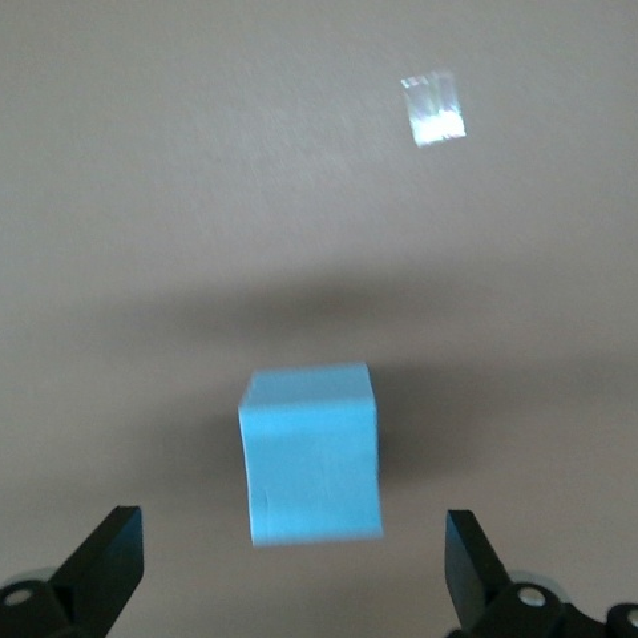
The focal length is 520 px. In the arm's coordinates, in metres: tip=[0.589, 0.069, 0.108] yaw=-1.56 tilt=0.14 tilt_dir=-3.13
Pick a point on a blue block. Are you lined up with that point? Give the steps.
Blue block: pixel (307, 419)
Going straight down, the gripper lands at: (302, 458)
Offset right in the image ≈ 0.002 m
Offset up in the image ≈ 0.016 m
Image right, in the arm's axes = (cos(yaw), sin(yaw)) = (cos(-1.56), sin(-1.56)) = (0.011, -1.000)
Image up, in the arm's axes = (-sin(yaw), cos(yaw)) = (1.000, 0.011)
Move = offset right * image right + offset up * image up = 0.002 * (0.011, -1.000) + 0.016 * (1.000, 0.011) = (0.016, -0.002) m
New position = tip + move = (0.589, 0.069) + (0.016, -0.002) = (0.605, 0.067) m
Distance to move = sqrt(0.016^2 + (-0.002)^2) = 0.016 m
Lined up (within 0.02 m)? 0.016 < 0.02, so yes
